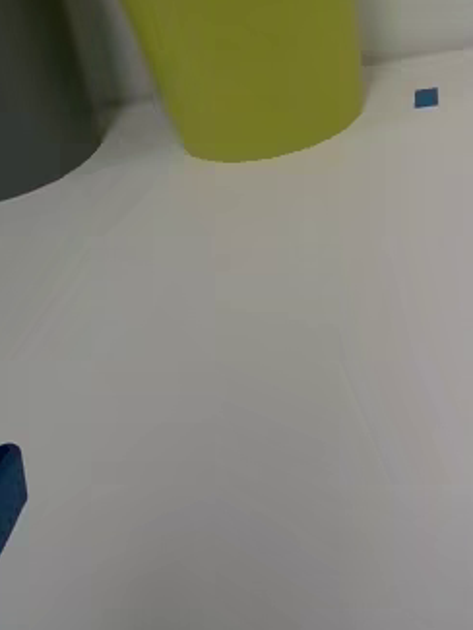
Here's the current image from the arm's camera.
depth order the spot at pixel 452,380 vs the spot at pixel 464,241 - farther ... the spot at pixel 464,241
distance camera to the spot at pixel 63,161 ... 63.5 cm
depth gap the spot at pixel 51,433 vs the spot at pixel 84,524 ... 5.1 cm
